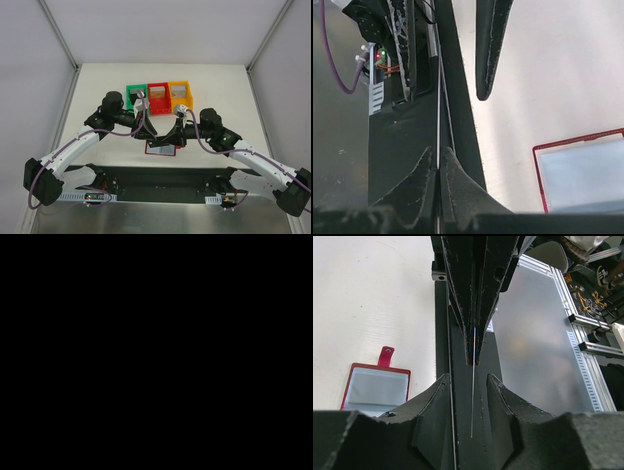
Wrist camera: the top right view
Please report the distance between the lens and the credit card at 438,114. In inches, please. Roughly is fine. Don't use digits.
seventeen inches
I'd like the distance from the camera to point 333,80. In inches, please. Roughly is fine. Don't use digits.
twenty-two inches
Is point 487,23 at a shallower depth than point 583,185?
yes
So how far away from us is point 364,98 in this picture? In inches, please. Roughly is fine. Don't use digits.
twenty inches
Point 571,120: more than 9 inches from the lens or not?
yes
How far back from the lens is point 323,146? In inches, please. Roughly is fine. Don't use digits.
nineteen inches
